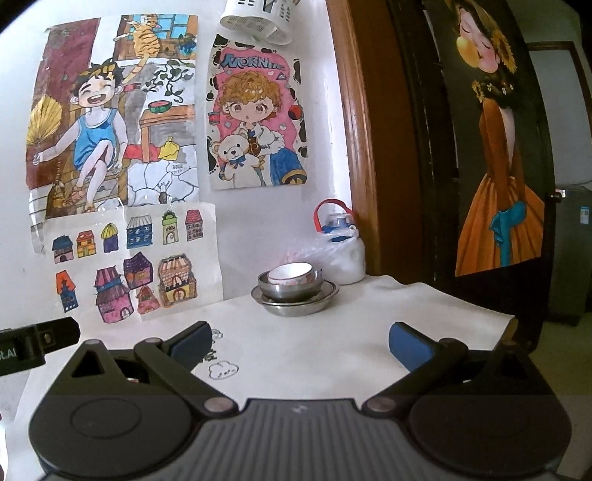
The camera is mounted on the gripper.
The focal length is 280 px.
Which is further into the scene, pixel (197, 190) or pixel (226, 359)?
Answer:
Pixel (197, 190).
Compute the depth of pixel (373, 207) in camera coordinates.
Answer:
The camera is 65.5 centimetres from pixel (373, 207).
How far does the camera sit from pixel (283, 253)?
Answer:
The depth is 67.8 centimetres.
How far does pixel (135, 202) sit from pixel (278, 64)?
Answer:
approx 48.8 centimetres
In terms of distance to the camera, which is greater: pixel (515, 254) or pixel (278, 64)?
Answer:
Probably pixel (515, 254).
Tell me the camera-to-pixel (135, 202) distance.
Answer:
Roughly 47.5 centimetres.
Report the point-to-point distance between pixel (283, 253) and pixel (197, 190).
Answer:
My estimate is 25.8 centimetres.
